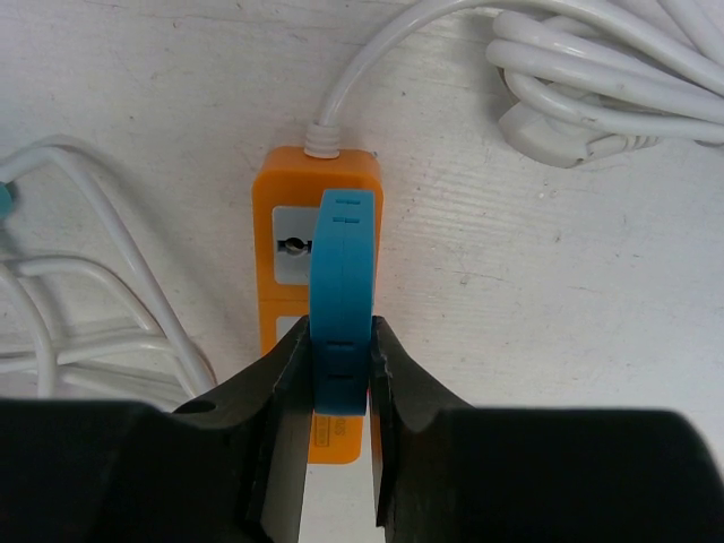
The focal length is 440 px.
depth to the blue plug @ x=342, y=294	4.5 inches
lens-to-surface at x=203, y=49 distance	6.5 inches
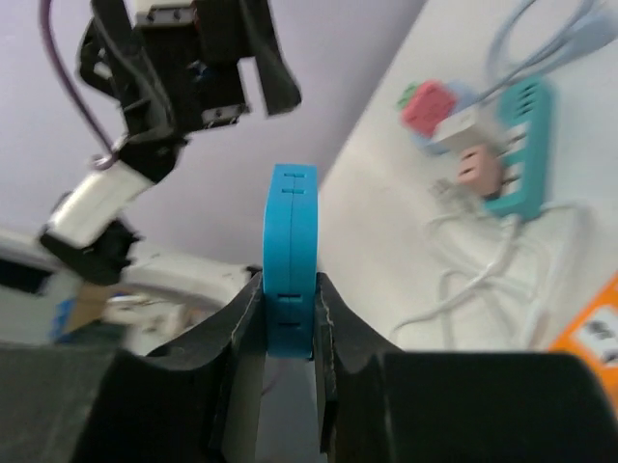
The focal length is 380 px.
depth to the surface at x=211, y=266	25.6 inches
lens-to-plug @ x=290, y=253 distance	4.5 inches
